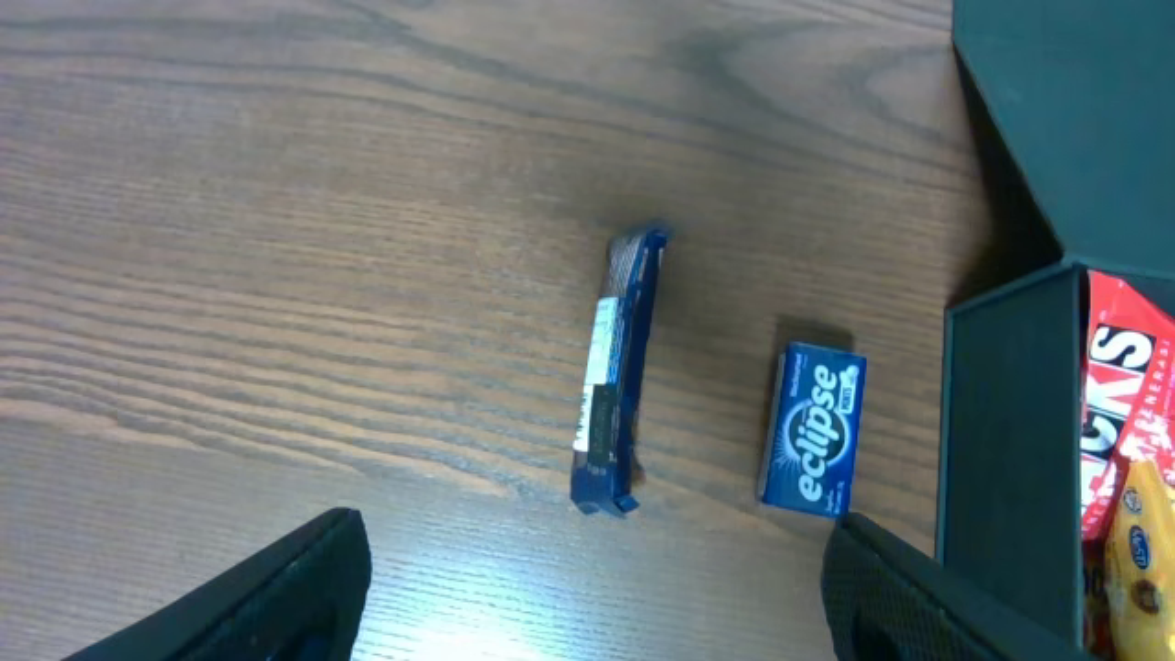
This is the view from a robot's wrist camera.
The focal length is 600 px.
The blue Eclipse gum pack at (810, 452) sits 27.1 centimetres from the camera.
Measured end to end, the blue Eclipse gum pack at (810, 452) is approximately 7.6 centimetres.
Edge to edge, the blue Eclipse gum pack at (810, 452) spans 3.9 centimetres.
